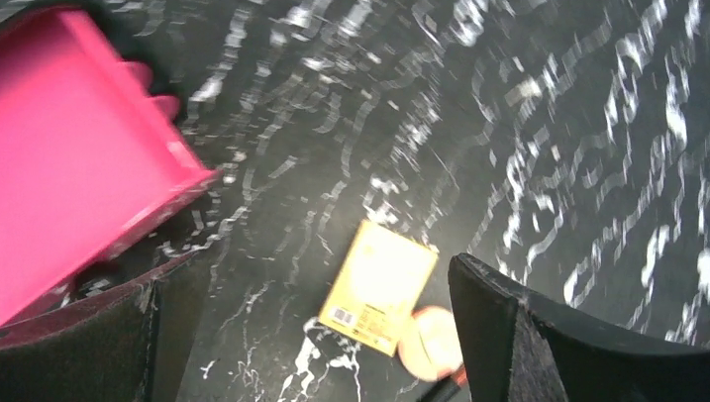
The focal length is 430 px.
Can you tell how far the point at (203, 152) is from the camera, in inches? Approximately 15.1 inches
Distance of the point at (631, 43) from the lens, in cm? Approximately 41.6 centimeters
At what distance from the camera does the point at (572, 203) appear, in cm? Approximately 39.1 centimeters
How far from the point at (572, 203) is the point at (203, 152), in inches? Approximately 13.2 inches
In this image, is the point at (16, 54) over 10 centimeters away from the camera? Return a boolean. True
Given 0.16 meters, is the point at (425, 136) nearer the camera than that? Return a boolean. False
